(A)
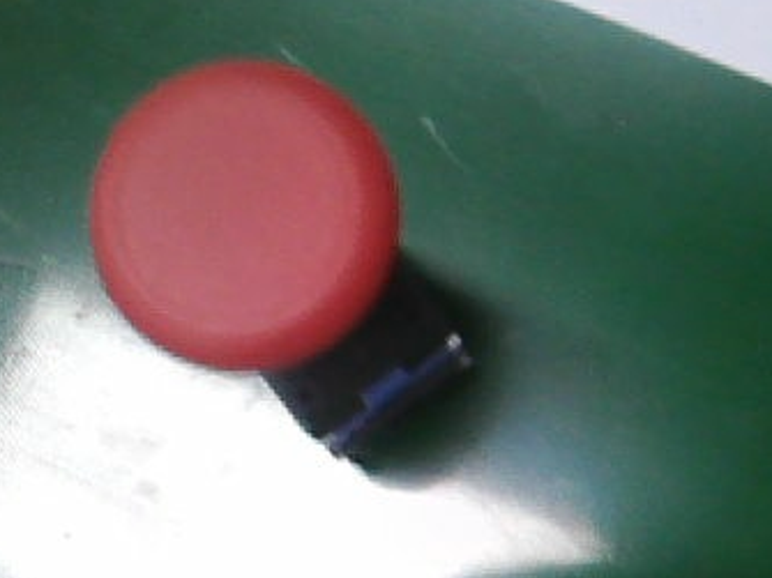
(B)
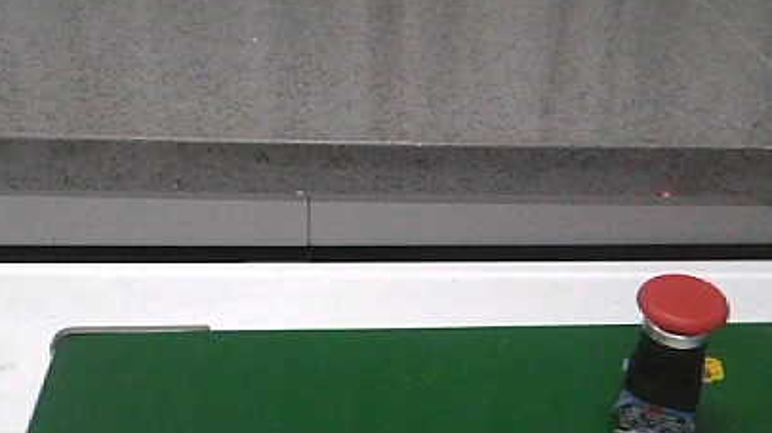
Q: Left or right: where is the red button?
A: Right.
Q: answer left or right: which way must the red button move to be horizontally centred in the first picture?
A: Right.
